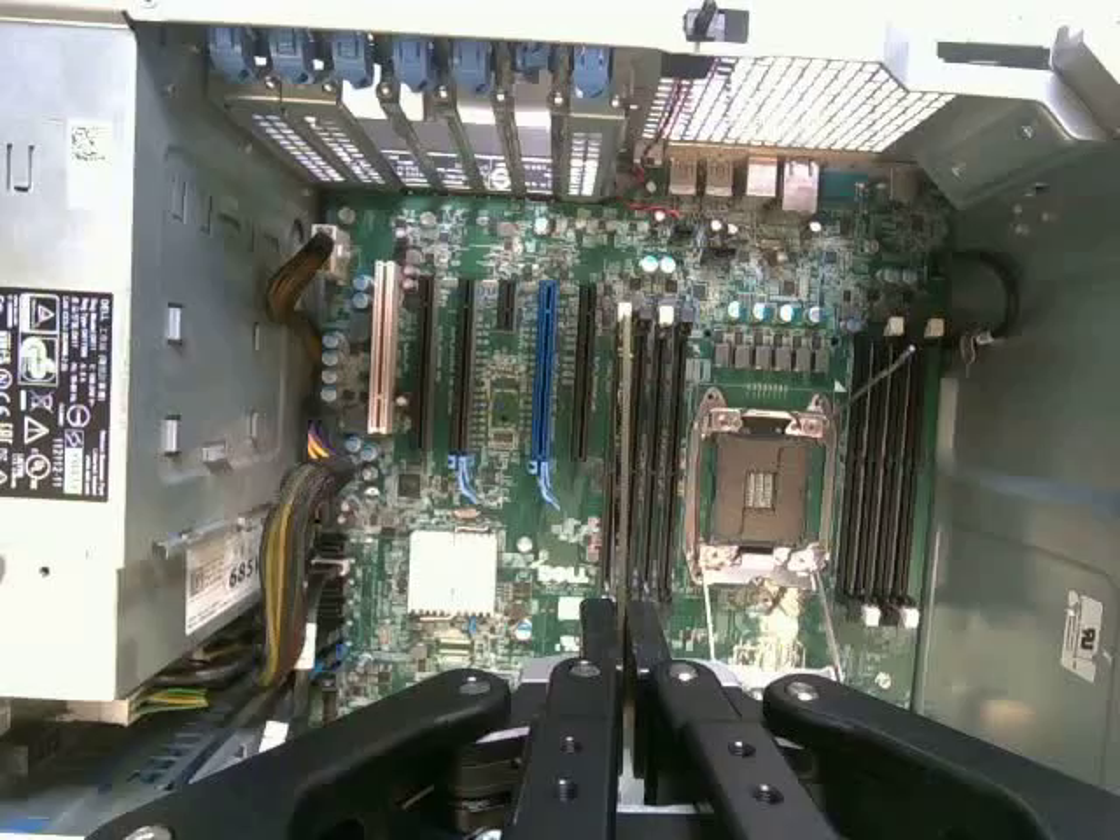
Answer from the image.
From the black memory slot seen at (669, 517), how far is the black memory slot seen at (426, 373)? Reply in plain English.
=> Around 144 millimetres, point to point.
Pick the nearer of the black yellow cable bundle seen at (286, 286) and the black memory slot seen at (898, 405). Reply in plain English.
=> The black yellow cable bundle, I think.
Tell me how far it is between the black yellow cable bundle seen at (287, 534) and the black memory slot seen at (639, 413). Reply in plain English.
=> Somewhere around 177 millimetres.
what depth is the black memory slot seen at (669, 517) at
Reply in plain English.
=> It's roughly 357 millimetres from the lens.
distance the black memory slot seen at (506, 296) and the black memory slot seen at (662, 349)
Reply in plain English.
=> About 83 millimetres.
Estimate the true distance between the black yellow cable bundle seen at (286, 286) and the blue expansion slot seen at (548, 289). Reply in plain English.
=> It's about 125 millimetres.
